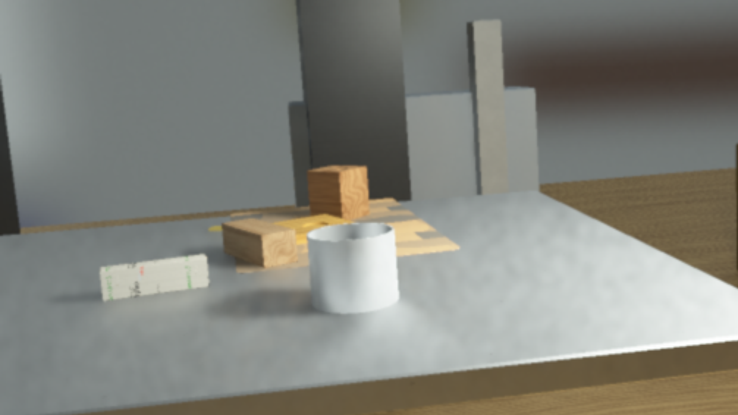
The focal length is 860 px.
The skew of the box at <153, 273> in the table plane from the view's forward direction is 75°.
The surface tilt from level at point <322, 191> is 90°.
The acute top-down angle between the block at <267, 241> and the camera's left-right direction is 58°.
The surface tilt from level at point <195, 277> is 90°.
